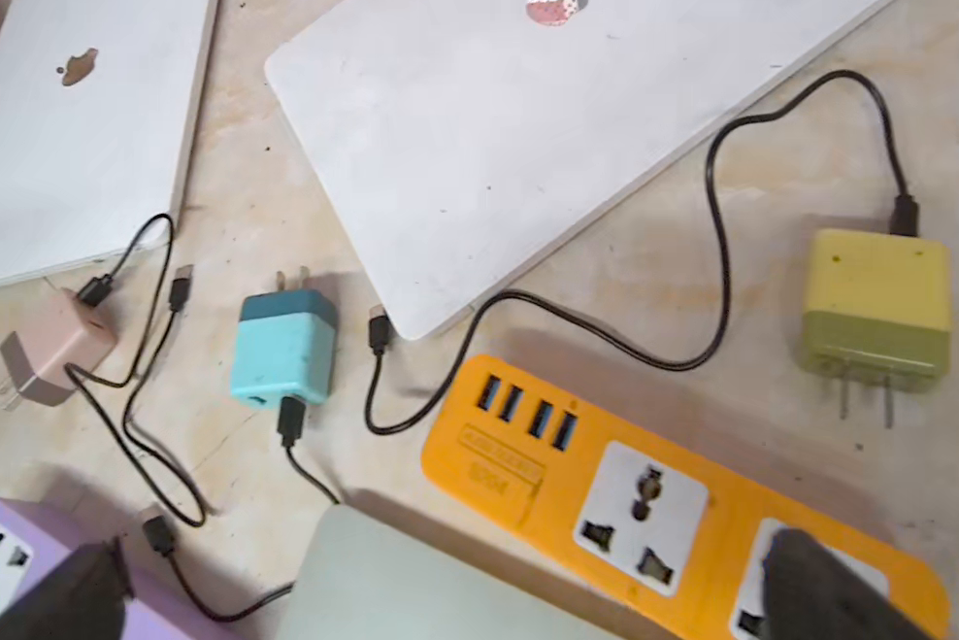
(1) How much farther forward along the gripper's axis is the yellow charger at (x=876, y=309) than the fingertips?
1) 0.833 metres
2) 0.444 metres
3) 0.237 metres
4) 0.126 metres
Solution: 4
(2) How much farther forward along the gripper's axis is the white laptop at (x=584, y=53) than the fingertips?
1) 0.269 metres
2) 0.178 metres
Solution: 1
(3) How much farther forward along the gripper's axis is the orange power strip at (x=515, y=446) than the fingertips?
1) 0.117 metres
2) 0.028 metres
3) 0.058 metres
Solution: 1
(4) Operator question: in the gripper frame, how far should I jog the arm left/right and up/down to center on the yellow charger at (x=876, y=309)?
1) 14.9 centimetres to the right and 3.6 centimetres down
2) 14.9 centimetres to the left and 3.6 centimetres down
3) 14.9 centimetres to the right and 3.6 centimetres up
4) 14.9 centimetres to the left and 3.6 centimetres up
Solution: 1
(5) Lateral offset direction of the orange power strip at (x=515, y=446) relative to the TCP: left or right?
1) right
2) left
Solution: 1
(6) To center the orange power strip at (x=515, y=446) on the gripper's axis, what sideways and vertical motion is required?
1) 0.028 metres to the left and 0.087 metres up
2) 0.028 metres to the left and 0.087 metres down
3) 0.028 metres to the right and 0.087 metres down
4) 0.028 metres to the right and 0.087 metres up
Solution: 3
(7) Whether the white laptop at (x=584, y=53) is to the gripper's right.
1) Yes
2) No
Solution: 1
